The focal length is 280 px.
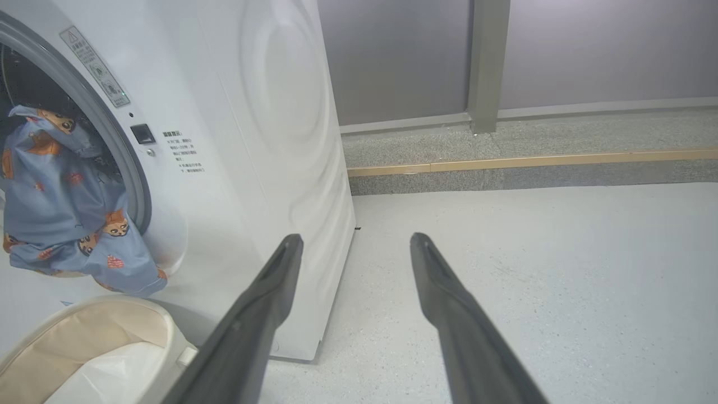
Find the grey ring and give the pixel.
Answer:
(135, 185)

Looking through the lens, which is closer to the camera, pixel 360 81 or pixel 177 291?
pixel 177 291

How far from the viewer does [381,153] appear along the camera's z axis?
1029 mm

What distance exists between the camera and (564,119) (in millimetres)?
1046

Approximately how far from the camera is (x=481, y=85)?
38.50 inches

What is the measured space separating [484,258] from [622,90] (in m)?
0.902

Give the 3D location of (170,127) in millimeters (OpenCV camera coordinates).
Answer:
(-187, -73, 272)

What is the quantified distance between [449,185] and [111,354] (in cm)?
96.6

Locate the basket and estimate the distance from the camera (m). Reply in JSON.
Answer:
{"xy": [84, 336], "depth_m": 0.485}

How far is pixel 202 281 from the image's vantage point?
41.7cm

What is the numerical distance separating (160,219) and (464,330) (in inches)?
17.15

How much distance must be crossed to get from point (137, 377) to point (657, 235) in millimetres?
1187

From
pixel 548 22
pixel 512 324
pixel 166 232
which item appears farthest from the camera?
pixel 548 22

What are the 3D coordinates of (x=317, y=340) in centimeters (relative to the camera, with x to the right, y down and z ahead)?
(-7.8, 27.1, 53.0)

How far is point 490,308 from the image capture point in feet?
1.900

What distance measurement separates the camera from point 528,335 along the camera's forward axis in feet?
1.711

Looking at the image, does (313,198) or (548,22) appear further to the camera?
(548,22)

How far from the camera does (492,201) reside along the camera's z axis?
89.2 cm

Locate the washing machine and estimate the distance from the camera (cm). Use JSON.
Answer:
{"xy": [252, 140], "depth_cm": 34.5}

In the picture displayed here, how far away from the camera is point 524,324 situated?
541 millimetres
